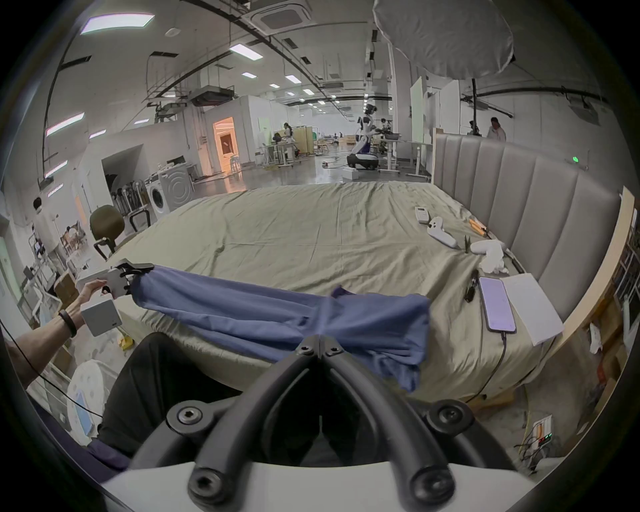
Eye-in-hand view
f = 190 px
closer one (pixel (x=419, y=174), pixel (x=439, y=267)): Pixel (x=439, y=267).
closer one (pixel (x=473, y=320), pixel (x=173, y=176)): Pixel (x=473, y=320).
closer one (pixel (x=276, y=292), pixel (x=428, y=365)): Pixel (x=428, y=365).
direct distance pixel (x=419, y=174)–pixel (x=276, y=292): 4170 millimetres.
